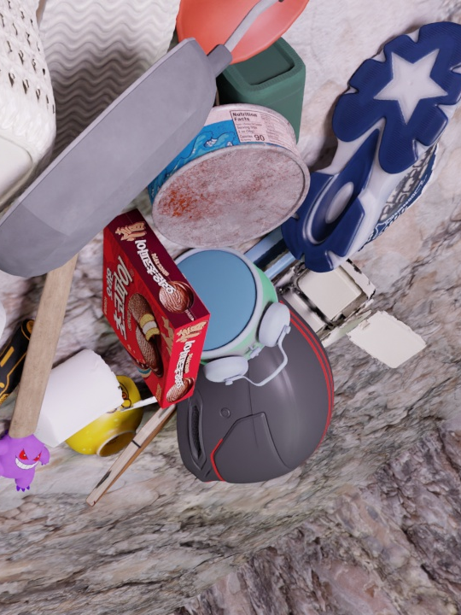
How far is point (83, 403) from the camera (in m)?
0.841
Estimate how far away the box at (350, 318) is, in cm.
99.3
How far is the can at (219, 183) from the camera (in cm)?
64.0
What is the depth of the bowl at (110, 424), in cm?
100.4
